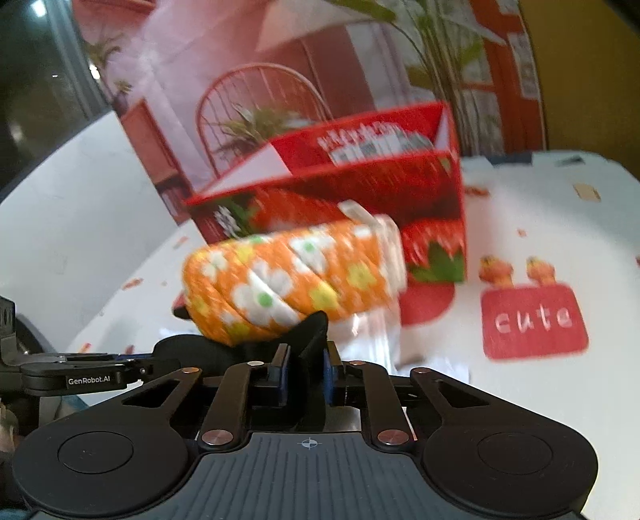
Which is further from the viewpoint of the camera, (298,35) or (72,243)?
(72,243)

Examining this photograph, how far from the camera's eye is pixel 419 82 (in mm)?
500

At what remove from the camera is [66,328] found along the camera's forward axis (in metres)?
1.07

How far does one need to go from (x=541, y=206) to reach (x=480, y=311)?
0.20 meters

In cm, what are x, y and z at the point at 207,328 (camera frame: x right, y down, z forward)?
(-9.1, 4.5, 26.2)

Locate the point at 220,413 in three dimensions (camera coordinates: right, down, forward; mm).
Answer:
(-21, 32, 65)

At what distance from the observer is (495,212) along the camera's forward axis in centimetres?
30.9

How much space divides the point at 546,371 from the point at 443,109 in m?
0.34

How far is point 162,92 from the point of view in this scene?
0.70 meters

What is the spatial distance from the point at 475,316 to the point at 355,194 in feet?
0.47

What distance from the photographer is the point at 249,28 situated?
51.6 cm

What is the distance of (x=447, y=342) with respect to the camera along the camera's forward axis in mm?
214

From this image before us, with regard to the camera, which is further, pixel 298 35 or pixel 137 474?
pixel 298 35

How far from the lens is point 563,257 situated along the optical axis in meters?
0.21

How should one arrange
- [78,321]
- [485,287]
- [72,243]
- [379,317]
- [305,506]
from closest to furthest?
[305,506] < [379,317] < [485,287] < [72,243] < [78,321]

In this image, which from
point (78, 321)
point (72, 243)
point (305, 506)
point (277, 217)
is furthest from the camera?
point (78, 321)

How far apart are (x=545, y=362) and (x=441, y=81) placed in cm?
58.3

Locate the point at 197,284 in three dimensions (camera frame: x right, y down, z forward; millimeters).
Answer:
(-99, 4, 259)

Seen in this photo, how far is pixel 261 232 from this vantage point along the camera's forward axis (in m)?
0.31

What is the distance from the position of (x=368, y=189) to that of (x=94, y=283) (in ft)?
4.38

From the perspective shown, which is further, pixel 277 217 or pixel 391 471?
pixel 277 217

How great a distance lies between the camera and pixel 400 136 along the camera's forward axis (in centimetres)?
38.0

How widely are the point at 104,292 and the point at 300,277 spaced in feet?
4.28
